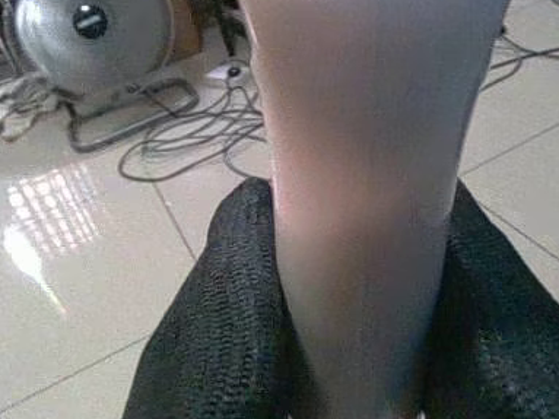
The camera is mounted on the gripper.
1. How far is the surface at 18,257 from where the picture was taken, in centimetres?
Approximately 130.7 centimetres.
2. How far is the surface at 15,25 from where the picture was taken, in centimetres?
Approximately 152.8 centimetres.
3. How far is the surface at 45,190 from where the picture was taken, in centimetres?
Approximately 150.2 centimetres.
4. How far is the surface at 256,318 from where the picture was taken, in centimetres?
Approximately 6.4 centimetres.
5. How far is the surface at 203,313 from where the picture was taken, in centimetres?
Approximately 6.5 centimetres.
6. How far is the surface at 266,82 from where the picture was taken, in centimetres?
Approximately 6.2 centimetres.
